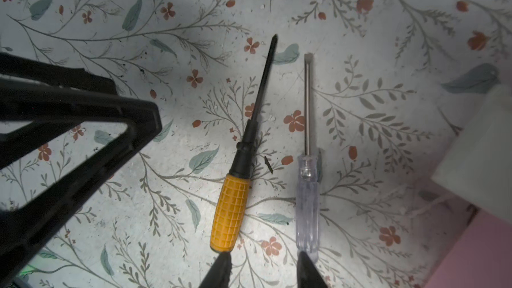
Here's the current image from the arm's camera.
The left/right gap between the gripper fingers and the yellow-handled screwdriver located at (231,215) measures 22 mm left.
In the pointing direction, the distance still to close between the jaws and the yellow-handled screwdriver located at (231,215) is 45 mm.
